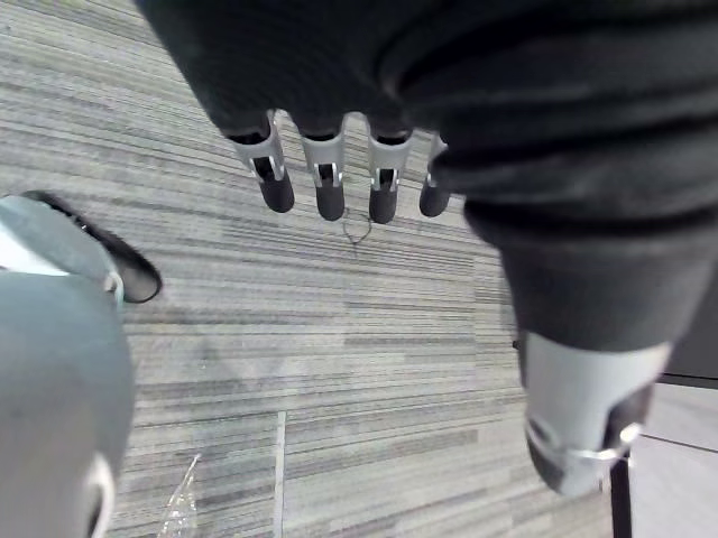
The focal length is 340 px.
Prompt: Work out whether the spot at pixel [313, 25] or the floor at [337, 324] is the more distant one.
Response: The floor at [337, 324]

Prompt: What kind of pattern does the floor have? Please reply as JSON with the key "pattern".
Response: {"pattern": "streaky stripes"}

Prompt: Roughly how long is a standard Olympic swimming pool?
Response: An Olympic swimming pool is 50 metres long.

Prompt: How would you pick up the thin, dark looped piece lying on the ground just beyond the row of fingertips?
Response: Pinch it lightly between two fingertips.

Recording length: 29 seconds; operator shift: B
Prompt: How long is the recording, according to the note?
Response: The recording is 29 seconds long.

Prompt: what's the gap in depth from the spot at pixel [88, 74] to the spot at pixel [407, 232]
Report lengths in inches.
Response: 8.1 inches

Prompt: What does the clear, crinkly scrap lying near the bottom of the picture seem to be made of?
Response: It seems to be made of thin transparent plastic.

